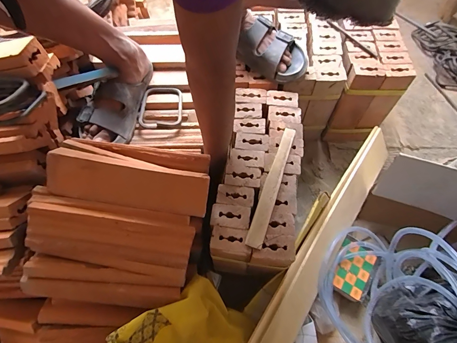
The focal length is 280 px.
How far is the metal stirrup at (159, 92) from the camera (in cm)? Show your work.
Endpoints: (139, 109), (182, 109)
Actual span ≈ 9.4 cm
Span in pixels = 182 − 139 = 43 px
Distance = focal length × actual span / span in pixels = 280 × 9.4 / 43 = 61.2 cm
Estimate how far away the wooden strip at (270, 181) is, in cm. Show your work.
Endpoints: (288, 128), (252, 248)
Actual span ≈ 21.8 cm
Span in pixels = √((288 − 252)² + (248 − 128)²) = 125 px
Distance = focal length × actual span / span in pixels = 280 × 21.8 / 125 = 48.8 cm
